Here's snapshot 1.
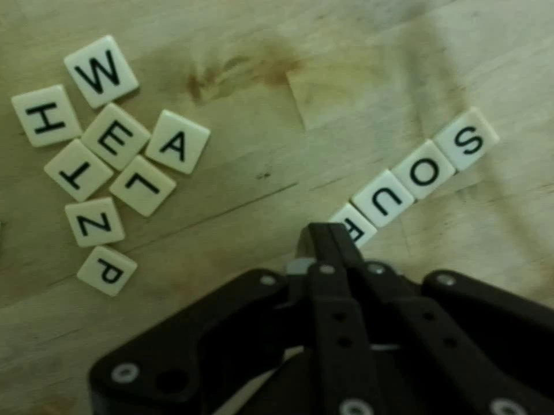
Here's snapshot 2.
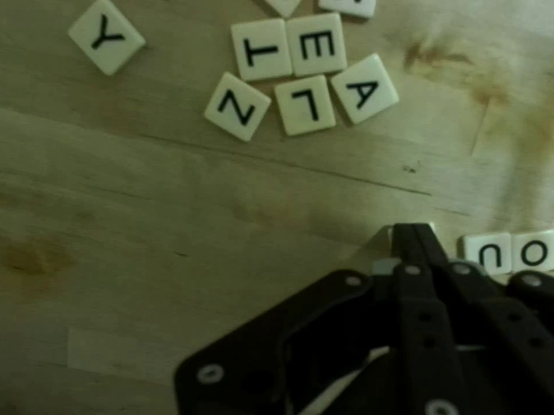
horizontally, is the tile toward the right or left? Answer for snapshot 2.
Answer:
Right.
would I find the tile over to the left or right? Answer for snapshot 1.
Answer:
Left.
